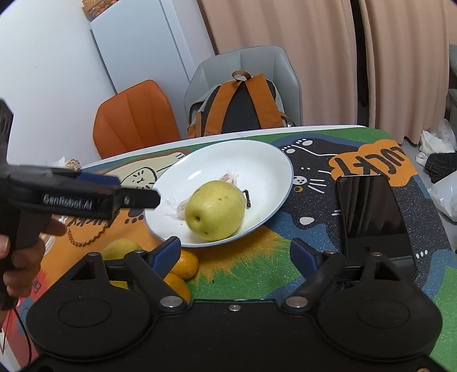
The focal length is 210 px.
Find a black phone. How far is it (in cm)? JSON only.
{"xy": [373, 224], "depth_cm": 19.5}
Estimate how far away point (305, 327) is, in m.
0.05
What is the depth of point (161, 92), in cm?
95.0
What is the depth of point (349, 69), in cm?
111.2
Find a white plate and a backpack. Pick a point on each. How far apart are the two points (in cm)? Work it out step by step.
White plate: at (264, 172), depth ≈ 30.6 cm
Backpack: at (238, 105), depth ≈ 67.3 cm
Offset across the image ≈ 25.6 cm
Depth offset = 67.3 − 30.6 = 36.7 cm
Total distance = √(offset across the image² + depth offset²) = √(25.6² + 36.7²) = 44.7 cm
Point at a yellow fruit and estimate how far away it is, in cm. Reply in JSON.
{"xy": [186, 267], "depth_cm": 20.6}
